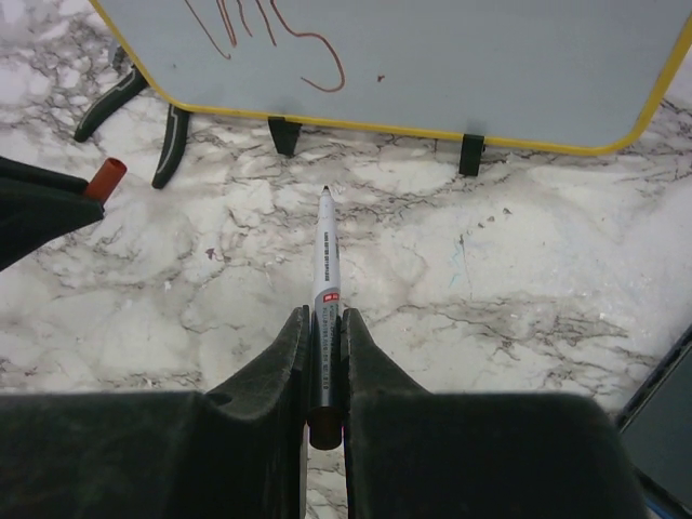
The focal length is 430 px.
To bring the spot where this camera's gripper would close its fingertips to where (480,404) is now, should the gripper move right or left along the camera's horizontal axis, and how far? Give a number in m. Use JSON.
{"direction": "right", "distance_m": 0.016}

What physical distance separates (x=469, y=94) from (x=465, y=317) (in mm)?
135

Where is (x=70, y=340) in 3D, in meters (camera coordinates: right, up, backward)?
(-0.240, -0.067, -0.361)

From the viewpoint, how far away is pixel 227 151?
0.353 m

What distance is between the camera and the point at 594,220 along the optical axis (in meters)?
0.262

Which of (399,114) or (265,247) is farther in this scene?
(265,247)

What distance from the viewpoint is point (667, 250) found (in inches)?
9.74

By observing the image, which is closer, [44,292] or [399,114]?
[399,114]

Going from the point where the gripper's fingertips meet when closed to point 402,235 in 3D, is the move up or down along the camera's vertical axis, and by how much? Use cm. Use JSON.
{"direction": "up", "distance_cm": 3.9}

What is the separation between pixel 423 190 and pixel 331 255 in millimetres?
151

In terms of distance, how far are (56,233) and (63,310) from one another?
19.6cm

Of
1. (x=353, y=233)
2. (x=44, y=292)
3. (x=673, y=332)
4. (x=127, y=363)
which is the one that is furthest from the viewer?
(x=44, y=292)

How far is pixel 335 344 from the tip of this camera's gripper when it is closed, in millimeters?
22

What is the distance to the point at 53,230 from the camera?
0.212 meters

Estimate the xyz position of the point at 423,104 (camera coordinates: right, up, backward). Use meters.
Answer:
(0.045, 0.097, -0.260)

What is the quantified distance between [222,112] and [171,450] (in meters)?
0.352

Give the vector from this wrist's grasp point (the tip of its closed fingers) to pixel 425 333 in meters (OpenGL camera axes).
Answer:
(0.056, -0.027, -0.129)

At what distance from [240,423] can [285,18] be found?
0.251 metres

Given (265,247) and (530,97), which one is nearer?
(530,97)

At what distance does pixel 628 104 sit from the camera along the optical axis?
217 millimetres

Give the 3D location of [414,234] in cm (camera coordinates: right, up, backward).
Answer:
(4.5, 2.0, -29.4)

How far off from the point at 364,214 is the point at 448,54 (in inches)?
4.75

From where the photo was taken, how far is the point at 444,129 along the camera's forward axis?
274 millimetres

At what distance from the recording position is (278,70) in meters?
0.279

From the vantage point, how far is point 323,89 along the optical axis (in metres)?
0.279

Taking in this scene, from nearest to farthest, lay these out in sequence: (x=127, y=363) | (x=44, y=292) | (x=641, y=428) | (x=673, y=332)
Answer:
(x=641, y=428), (x=673, y=332), (x=127, y=363), (x=44, y=292)

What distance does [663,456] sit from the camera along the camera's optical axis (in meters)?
0.208
